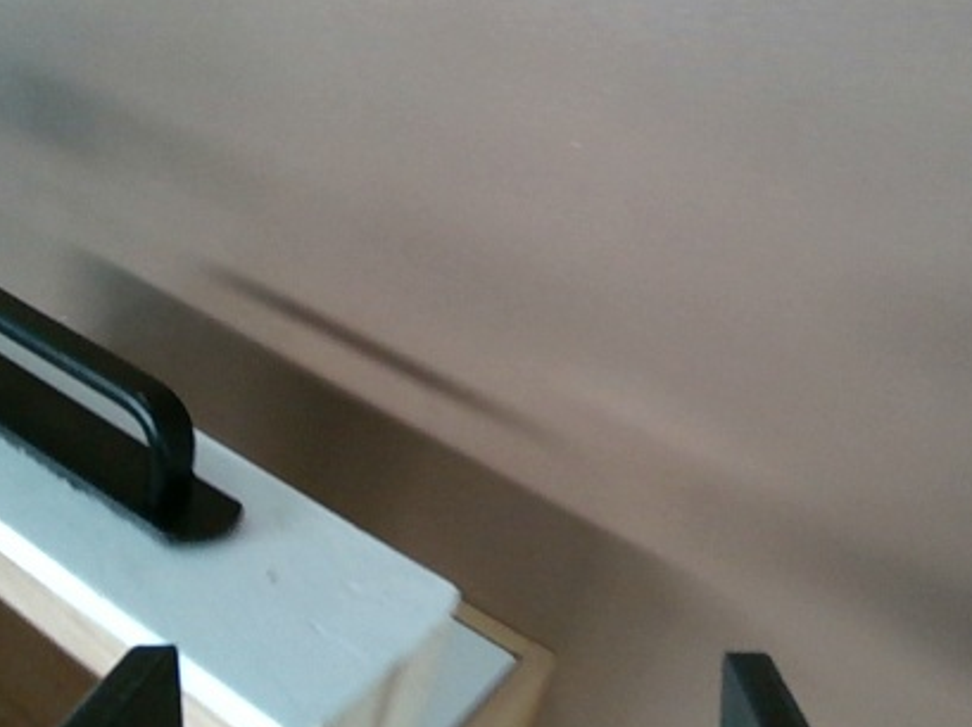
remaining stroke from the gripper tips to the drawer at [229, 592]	0.09 m
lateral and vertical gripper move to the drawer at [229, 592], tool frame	left 0.07 m, then down 0.02 m
